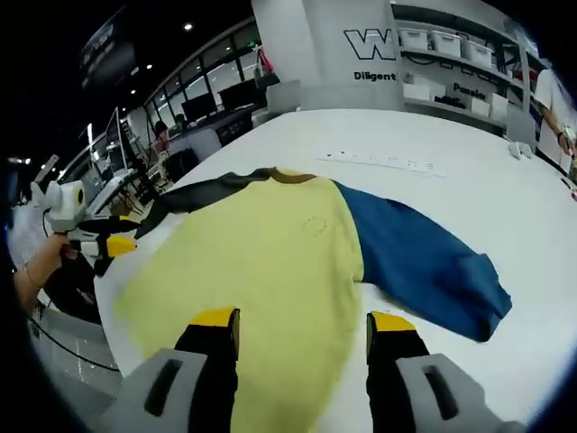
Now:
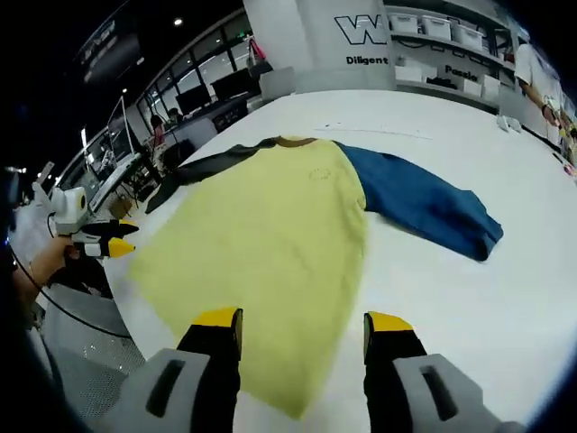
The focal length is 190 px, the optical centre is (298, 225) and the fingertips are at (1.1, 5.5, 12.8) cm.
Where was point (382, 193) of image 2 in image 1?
[383, 259]
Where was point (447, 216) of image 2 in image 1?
[454, 291]
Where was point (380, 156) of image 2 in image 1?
[385, 204]
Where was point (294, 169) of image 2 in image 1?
[287, 214]
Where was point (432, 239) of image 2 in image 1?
[433, 321]
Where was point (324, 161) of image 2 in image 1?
[320, 207]
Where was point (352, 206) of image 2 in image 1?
[347, 281]
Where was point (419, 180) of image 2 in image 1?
[428, 241]
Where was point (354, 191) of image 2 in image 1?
[351, 256]
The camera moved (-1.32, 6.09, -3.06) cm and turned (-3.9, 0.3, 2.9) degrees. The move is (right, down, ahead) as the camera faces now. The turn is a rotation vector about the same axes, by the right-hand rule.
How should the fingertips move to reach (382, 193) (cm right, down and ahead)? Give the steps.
In image 1: (383, 259)
Lens distortion: too large to triangulate
Depth: about 22.1 cm
Right of the camera: about 10.6 cm
Down from the camera: about -4.0 cm
From the fingertips = (right, down, depth) - fingertips = (10.6, -4.0, 22.1) - (1.1, 5.5, 12.8) = (9.5, -9.5, 9.3) cm
Between the fingers? no
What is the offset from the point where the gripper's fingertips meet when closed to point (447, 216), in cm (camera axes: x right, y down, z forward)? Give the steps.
In image 1: (454, 291)
Lens distortion: too large to triangulate
Depth: about 17.7 cm
Right of the camera: about 17.9 cm
Down from the camera: about -1.1 cm
From the fingertips = (right, down, depth) - fingertips = (17.9, -1.1, 17.7) - (1.1, 5.5, 12.8) = (16.8, -6.6, 4.9) cm
Between the fingers? no
